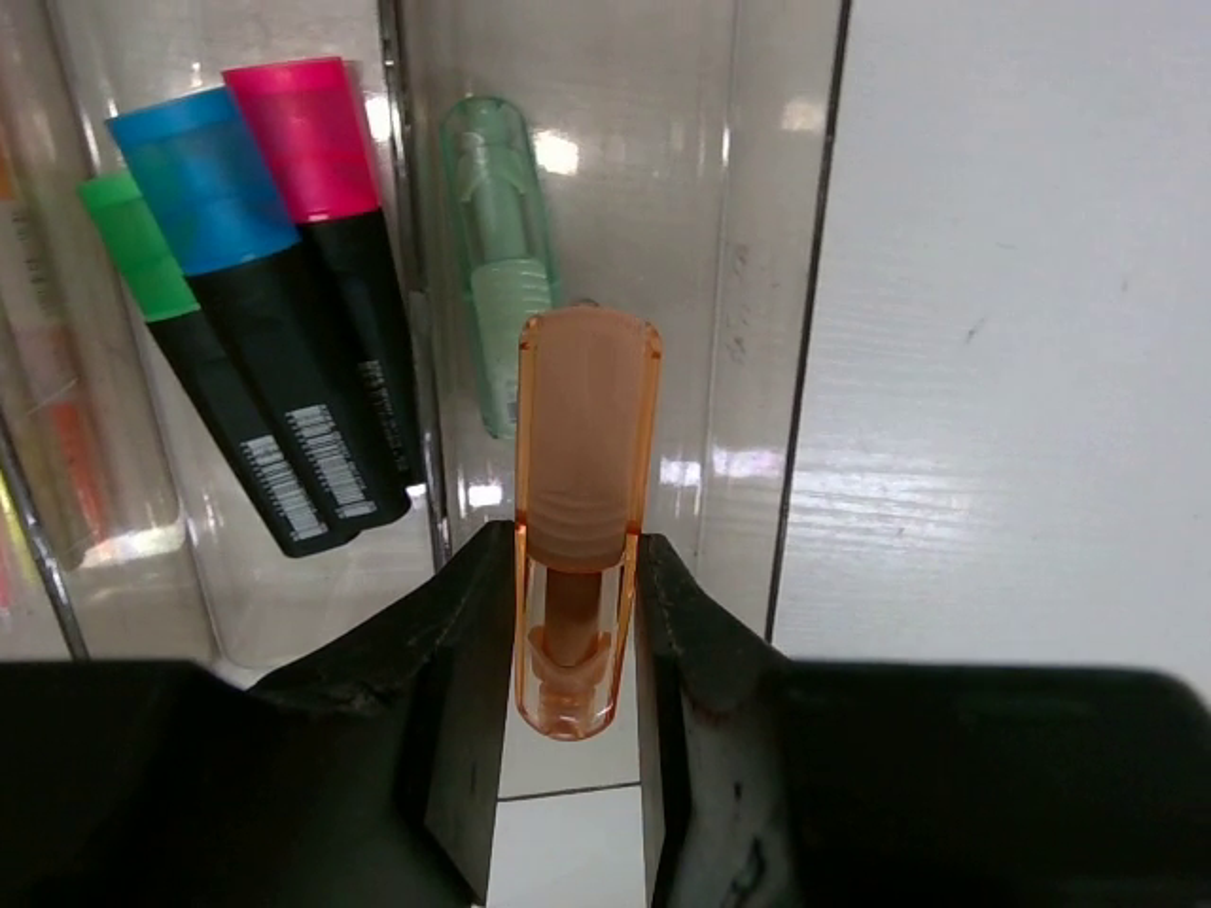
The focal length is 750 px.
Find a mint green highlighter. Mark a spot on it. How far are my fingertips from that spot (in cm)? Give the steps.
Where the fingertips would meet: at (575, 544), depth ≈ 14.9 cm
Mint green highlighter: at (498, 209), depth ≈ 18.2 cm
Forward = object depth - fingertip depth = 18.2 - 14.9 = 3.3 cm
Right of the fingertips ≈ -2.0 cm
Down from the fingertips ≈ -7.8 cm
Total distance = sqrt(forward^2 + right^2 + down^2) = sqrt(3.3^2 + (-2.0)^2 + (-7.8)^2) = 8.7 cm
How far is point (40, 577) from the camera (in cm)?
21.1
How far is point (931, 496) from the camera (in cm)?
24.9
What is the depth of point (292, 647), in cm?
23.6
